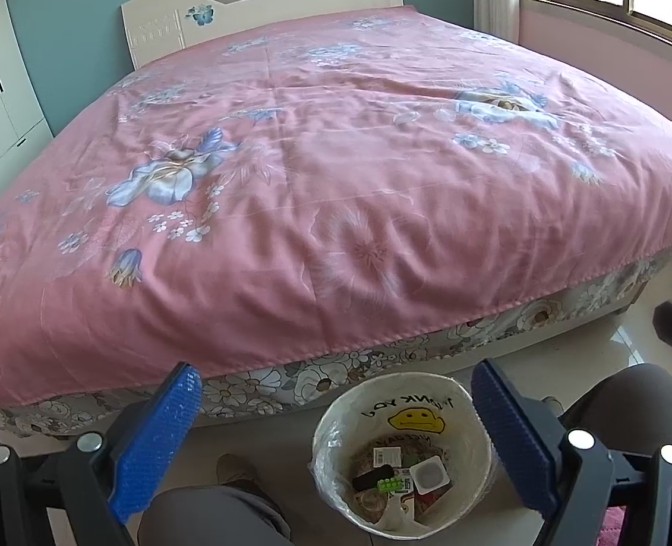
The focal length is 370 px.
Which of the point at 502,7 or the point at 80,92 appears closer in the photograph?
the point at 502,7

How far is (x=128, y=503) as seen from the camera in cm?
6.2

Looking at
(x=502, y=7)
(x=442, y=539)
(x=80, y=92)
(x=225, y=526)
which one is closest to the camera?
(x=225, y=526)

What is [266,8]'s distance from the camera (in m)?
1.77

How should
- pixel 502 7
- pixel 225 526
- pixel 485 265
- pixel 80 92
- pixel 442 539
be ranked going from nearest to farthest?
pixel 225 526, pixel 485 265, pixel 442 539, pixel 502 7, pixel 80 92

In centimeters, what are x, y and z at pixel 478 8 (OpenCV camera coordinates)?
(93.5, -174.3, 179.9)

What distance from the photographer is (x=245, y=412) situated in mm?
503

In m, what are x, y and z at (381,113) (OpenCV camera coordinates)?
(0.078, -0.278, 0.589)

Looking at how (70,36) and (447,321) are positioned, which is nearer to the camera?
(447,321)

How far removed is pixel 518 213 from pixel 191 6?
230.0 cm

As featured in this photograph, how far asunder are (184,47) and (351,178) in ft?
7.04

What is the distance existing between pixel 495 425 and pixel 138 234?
44.9 cm

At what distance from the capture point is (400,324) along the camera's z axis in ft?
1.41

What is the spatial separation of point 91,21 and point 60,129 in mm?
877

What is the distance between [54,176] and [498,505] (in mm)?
1257

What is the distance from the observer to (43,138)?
1.87 meters

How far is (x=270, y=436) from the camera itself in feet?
2.47

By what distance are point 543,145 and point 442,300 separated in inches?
11.57

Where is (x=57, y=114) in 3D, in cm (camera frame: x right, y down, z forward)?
(-208.4, -116.7, 193.2)

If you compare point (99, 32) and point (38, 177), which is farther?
point (99, 32)

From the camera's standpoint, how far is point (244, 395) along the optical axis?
479mm

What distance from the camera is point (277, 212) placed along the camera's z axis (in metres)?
0.41

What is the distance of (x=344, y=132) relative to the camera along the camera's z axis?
54.2cm
